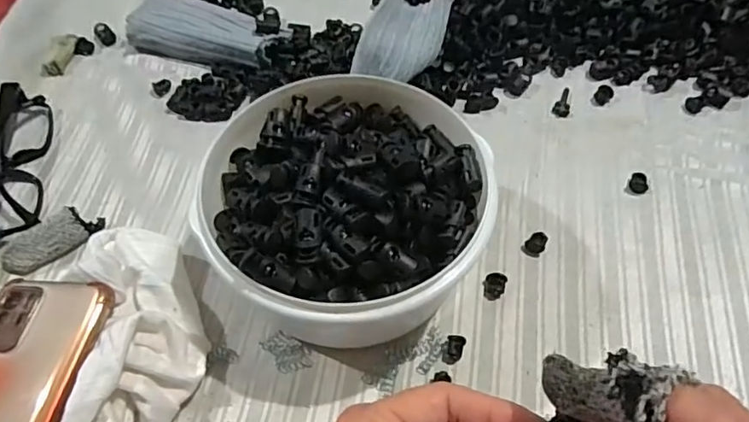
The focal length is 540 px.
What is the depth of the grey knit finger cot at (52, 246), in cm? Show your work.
Edge pixels: (5, 273), (102, 218)
True size ≈ 7.2 cm
Size in pixels = √((102 - 5)² + (273 - 218)²) = 112 px
Depth = focal length · true size / size in pixels = 540 · 7.2 / 112 = 34.7 cm
